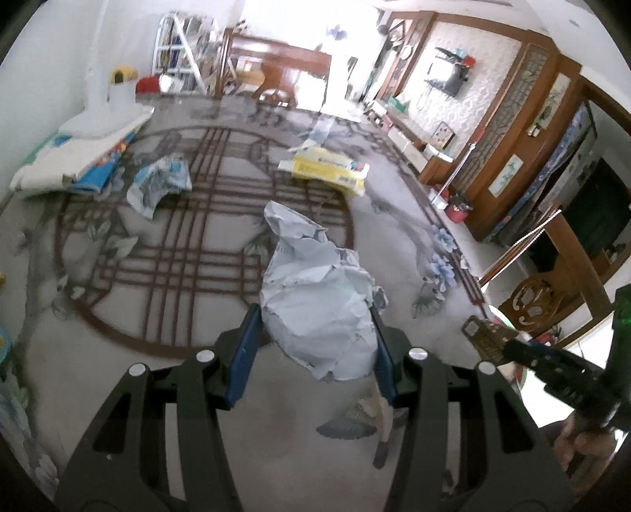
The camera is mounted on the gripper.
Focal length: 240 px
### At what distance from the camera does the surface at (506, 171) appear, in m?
Approx. 1.714 meters.

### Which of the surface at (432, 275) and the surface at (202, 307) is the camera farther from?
The surface at (432, 275).

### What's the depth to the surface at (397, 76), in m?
Approx. 3.222 meters.

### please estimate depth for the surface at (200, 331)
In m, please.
Approx. 0.184 meters.

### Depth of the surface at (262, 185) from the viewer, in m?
Approx. 0.336 meters.

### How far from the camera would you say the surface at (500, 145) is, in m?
Approx. 1.687 meters.

